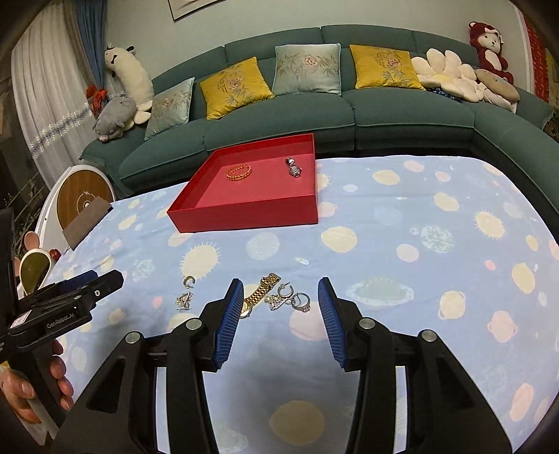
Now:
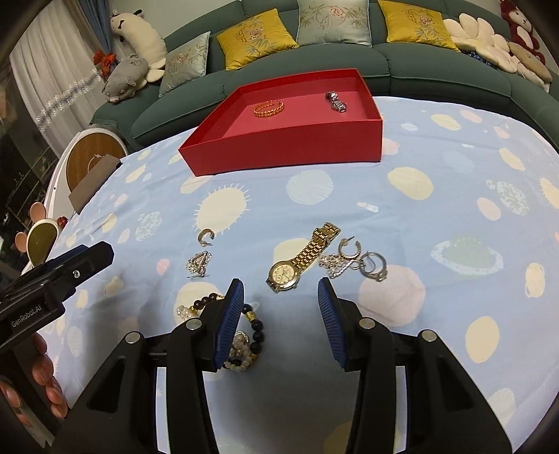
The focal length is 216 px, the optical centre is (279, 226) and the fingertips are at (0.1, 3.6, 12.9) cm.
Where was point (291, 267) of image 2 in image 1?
[246, 303]
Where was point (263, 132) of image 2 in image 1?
[231, 204]
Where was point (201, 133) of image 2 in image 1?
[184, 196]
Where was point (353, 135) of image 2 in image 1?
[296, 205]
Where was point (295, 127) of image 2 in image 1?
[254, 201]
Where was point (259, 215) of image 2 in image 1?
[226, 268]
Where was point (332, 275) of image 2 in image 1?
[272, 308]
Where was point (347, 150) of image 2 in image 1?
[291, 217]
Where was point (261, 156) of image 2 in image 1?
[229, 221]
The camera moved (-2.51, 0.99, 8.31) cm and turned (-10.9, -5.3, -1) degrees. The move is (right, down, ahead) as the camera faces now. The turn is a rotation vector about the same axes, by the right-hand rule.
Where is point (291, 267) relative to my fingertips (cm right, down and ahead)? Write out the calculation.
Same point in image 1: (246, 303)
Lens distortion: too large to triangulate
Estimated depth: about 15.8 cm
Right of the camera = (x - centre x) * depth / focal length = (291 - 279) * 15.8 / 216 = 0.9 cm
Down from the camera = (y - centre y) * depth / focal length = (267 - 226) * 15.8 / 216 = 3.0 cm
Offset = (right, down, depth) - fingertips = (0.9, 3.0, 15.8) - (0.1, 3.6, 12.9) = (0.8, -0.6, 2.9) cm
Between the fingers? no
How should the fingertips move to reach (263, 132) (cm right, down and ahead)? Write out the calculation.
Same point in image 1: (231, 204)
Lens distortion: too large to triangulate
Estimated depth: about 20.4 cm
Right of the camera: about -1.7 cm
Down from the camera: about -9.6 cm
Offset = (right, down, depth) - fingertips = (-1.7, -9.6, 20.4) - (0.1, 3.6, 12.9) = (-1.8, -13.2, 7.5) cm
Between the fingers? no
